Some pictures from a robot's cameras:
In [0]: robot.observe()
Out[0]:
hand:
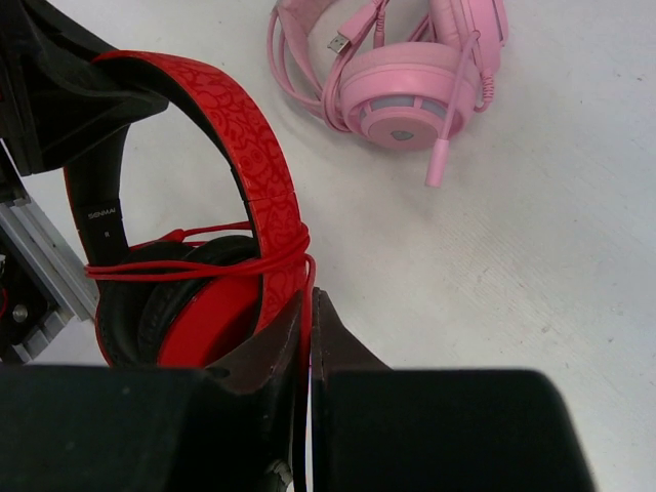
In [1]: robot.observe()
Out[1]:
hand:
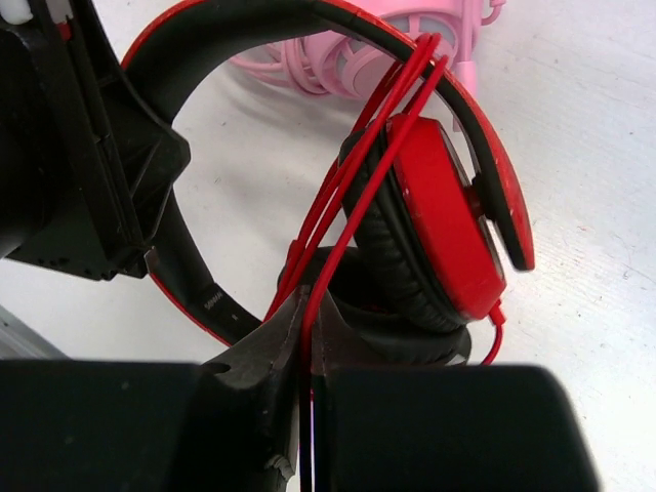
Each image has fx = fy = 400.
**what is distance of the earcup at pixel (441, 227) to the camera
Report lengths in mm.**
142 mm

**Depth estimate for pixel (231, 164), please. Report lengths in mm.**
320 mm

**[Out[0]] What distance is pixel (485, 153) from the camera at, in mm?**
349 mm

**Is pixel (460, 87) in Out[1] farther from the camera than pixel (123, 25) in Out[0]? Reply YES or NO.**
NO

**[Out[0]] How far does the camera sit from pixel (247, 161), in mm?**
166 mm

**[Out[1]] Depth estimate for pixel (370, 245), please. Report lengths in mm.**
148 mm

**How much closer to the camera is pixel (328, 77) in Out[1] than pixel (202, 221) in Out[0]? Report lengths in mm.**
168 mm

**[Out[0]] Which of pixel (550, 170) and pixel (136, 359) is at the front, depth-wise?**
Pixel (136, 359)

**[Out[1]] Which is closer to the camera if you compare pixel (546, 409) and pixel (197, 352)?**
Pixel (546, 409)

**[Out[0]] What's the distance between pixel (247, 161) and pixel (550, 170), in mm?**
280 mm

